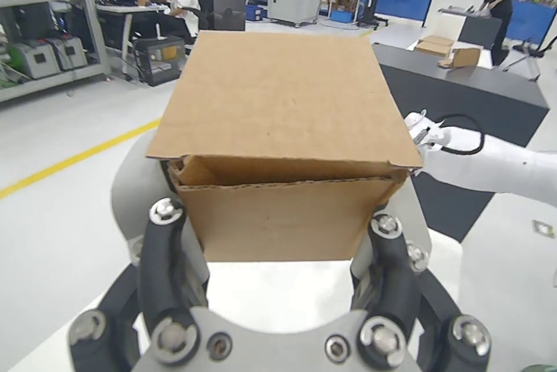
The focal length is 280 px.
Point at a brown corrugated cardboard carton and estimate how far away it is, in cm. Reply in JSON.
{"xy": [283, 137], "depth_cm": 8.4}
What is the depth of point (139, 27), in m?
3.001
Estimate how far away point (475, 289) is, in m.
1.324
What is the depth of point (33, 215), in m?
1.462
